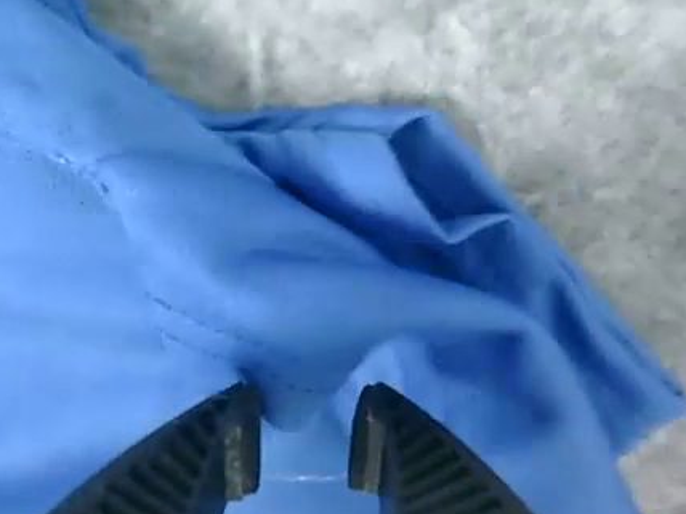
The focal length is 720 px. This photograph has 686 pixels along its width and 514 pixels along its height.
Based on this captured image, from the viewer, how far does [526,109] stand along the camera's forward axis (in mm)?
135

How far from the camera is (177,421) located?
0.114 meters

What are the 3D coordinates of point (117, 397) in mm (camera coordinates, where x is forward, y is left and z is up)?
(158, 50, -31)

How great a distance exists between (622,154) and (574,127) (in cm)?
1.1

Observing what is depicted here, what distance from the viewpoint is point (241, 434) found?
0.119m

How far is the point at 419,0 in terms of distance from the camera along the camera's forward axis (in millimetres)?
127

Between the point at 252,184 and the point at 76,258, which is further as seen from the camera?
the point at 76,258

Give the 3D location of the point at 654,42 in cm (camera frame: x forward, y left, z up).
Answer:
(12.9, -5.3, 3.7)

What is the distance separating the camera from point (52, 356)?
0.508ft

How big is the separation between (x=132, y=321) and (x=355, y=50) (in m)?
0.070

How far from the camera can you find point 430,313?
0.128m

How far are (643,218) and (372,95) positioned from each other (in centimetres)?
5.9

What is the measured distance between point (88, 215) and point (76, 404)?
47mm

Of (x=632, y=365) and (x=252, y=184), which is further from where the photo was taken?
(x=632, y=365)

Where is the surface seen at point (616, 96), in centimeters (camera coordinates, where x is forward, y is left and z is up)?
(13.3, -4.9, 2.9)

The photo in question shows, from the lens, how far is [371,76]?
0.439 ft

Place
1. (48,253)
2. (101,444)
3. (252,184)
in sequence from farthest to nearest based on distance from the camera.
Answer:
(101,444)
(48,253)
(252,184)

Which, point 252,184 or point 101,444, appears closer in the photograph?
point 252,184

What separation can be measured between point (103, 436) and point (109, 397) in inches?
0.44

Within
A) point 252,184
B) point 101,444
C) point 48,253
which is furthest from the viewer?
point 101,444

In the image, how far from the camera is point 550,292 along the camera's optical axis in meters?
0.138

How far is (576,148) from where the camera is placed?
0.138 m
